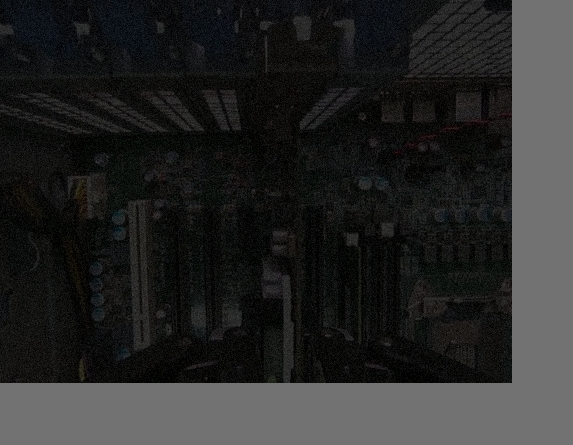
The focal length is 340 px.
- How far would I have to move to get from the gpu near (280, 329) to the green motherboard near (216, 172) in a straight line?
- 10.6 cm
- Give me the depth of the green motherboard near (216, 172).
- 20.2 cm
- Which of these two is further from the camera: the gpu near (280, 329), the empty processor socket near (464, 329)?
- the empty processor socket
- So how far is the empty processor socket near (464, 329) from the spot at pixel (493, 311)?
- 2.2 cm
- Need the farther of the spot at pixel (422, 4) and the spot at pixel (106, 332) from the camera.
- the spot at pixel (106, 332)
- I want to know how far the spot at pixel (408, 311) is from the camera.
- 20.2 cm
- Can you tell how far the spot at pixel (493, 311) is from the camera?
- 20.5 cm
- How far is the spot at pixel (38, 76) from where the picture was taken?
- 9.3 cm
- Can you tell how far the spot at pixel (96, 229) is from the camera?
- 20.1 cm
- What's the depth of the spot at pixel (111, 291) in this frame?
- 20.1 cm
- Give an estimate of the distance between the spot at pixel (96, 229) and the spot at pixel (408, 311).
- 19.6 cm
